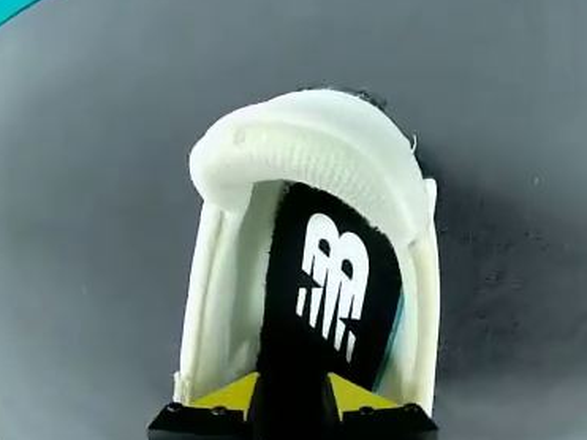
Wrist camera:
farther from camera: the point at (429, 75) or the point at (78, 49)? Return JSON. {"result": "point at (78, 49)"}
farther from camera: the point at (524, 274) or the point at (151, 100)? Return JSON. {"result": "point at (151, 100)"}
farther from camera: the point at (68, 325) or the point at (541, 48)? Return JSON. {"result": "point at (68, 325)"}
